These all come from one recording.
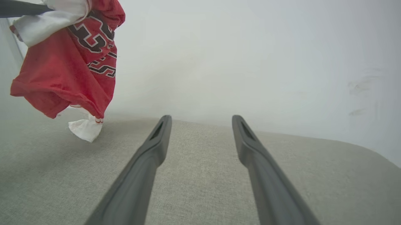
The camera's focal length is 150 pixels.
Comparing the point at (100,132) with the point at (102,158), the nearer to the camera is the point at (102,158).
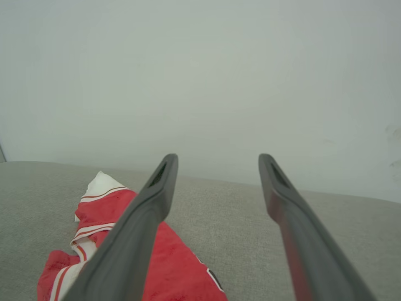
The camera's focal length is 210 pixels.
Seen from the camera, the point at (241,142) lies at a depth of 23.4 inches.
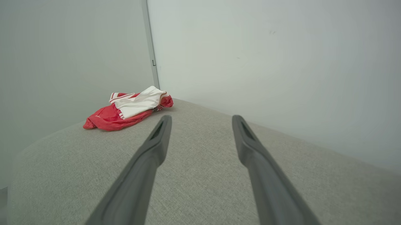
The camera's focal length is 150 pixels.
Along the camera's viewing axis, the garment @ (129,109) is 17.4 inches out.
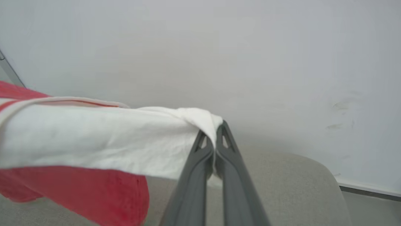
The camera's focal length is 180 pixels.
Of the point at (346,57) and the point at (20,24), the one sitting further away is the point at (20,24).
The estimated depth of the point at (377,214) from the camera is 26.2 inches.
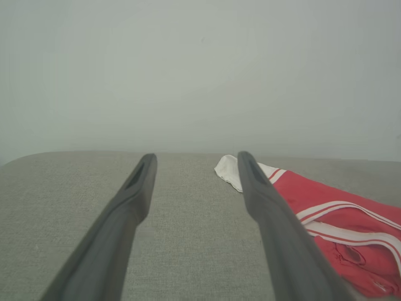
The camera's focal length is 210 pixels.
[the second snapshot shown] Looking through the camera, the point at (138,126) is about 25.9 inches away.
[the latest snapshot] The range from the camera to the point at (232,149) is 26.2 inches.
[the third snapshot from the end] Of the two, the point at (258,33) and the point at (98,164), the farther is the point at (258,33).
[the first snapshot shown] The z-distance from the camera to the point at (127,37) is 21.4 inches.
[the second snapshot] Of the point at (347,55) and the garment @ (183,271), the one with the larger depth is the point at (347,55).
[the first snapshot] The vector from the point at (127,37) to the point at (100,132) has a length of 14.5 inches.
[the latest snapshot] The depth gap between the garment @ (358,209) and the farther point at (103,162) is 6.1 inches.
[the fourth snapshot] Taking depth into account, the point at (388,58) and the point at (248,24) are 15.1 inches apart.
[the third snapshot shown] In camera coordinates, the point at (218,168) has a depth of 10.9 inches.
